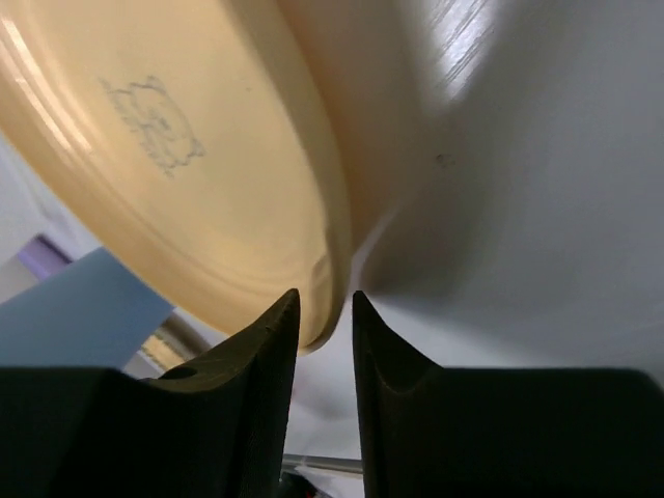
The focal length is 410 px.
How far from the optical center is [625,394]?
0.033 meters

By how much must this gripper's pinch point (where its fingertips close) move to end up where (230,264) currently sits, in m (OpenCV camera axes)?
(-0.044, -0.011, 0.036)

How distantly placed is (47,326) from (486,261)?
0.841ft

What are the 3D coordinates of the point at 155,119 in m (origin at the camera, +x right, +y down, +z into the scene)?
(-0.067, -0.045, 0.145)

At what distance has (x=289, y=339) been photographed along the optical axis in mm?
126

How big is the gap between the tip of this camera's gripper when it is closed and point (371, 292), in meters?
0.017

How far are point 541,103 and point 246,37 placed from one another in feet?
0.199

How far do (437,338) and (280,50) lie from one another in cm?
10.7

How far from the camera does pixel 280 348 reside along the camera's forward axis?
0.108 metres

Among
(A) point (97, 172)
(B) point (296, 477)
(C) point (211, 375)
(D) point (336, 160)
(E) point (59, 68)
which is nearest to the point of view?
(C) point (211, 375)

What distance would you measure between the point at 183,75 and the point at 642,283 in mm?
131

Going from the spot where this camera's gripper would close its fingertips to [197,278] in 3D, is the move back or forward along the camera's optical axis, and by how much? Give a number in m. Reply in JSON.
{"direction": "forward", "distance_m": 0.052}

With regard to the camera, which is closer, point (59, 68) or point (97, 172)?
point (59, 68)

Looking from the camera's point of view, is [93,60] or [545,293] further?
[93,60]

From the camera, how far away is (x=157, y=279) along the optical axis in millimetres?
208

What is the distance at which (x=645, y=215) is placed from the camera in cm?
7.7

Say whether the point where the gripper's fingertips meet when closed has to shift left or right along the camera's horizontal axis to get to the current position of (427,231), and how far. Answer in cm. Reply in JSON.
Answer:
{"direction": "right", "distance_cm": 3.0}

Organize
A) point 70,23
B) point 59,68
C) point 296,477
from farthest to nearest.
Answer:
1. point 296,477
2. point 59,68
3. point 70,23

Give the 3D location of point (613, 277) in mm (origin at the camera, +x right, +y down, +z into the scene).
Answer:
(60, 7, 89)

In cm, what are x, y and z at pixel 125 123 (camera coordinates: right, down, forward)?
(-8.6, -4.8, 16.0)

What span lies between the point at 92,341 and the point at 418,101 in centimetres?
24.9

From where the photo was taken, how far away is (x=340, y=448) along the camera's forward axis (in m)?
0.336

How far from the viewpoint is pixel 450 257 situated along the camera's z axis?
0.115 m

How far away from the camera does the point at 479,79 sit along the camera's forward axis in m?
0.078

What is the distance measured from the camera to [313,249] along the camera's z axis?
0.140 m

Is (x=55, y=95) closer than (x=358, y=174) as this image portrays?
No

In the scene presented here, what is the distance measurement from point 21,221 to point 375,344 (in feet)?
1.354
